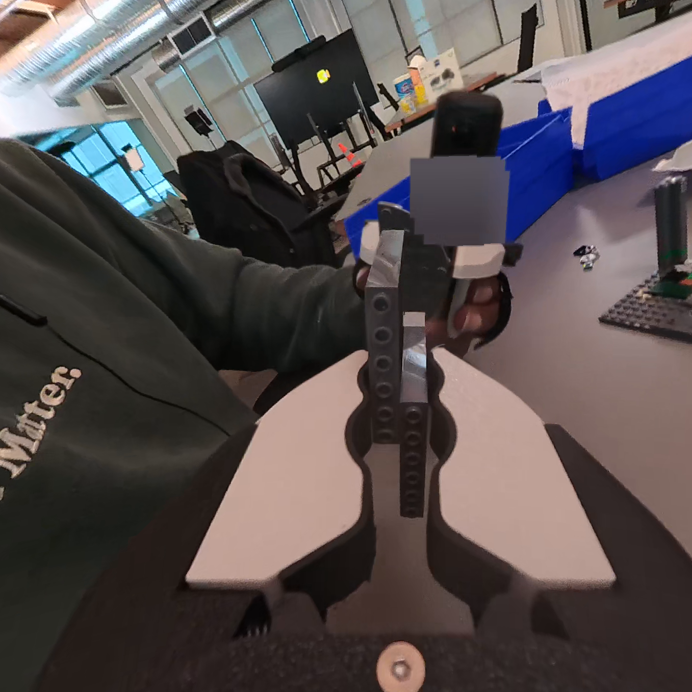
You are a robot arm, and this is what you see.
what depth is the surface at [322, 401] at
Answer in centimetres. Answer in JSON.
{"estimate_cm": 10.3}
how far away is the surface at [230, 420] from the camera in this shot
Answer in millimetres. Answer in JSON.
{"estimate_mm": 347}
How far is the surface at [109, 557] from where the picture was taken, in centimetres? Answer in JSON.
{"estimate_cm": 21.4}
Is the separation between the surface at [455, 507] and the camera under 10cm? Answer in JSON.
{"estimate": true}
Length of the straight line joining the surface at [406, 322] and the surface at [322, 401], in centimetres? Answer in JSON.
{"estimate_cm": 4.1}
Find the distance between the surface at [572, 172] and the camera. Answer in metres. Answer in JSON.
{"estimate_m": 0.596}
